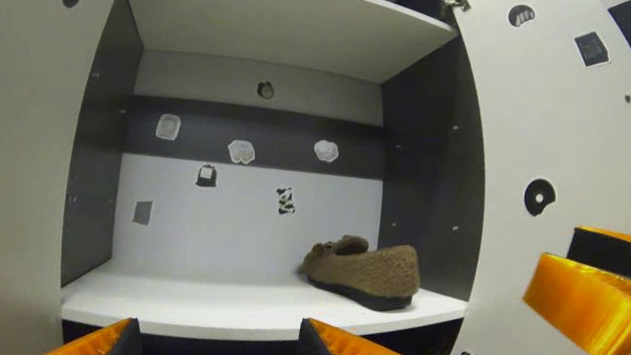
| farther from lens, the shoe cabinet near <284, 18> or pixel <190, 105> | Pixel <190, 105>. |
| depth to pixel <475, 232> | 38 cm. |
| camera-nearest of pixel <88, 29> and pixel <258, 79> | Pixel <88, 29>. |
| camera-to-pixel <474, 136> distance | 40 cm. |
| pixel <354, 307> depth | 35 cm. |
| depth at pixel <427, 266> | 45 cm. |
